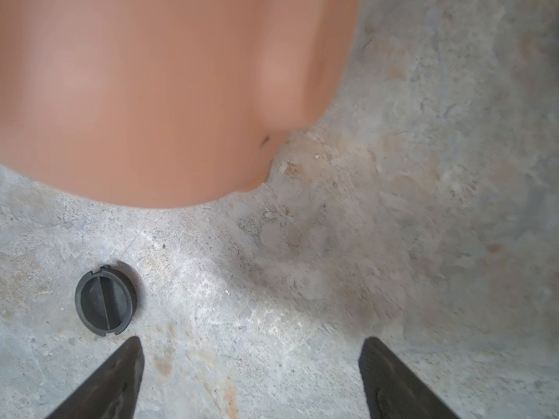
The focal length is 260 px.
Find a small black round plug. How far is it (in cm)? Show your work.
Position in the image: (105, 301)
Edge pixels: (102, 267), (109, 333)
Span in pixels = sqrt((109 - 102)^2 + (333 - 267)^2) = 66 px
True span ≈ 3.4 cm
Distance from the camera = focal length * true span / span in pixels = 260 * 3.4 / 66 = 13.4 cm
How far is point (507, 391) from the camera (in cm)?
11.8
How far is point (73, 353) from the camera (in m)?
0.158
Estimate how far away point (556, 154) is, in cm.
10.9
